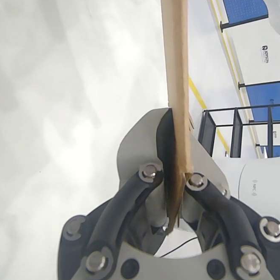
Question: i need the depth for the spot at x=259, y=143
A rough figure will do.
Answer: 4.23 m

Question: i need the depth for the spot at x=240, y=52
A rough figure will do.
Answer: 3.13 m

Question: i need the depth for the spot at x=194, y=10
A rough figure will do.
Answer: 2.19 m

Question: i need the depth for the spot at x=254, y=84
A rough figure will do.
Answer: 3.40 m

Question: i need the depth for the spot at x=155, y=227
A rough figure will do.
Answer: 0.10 m

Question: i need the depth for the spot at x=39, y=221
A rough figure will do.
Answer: 0.26 m

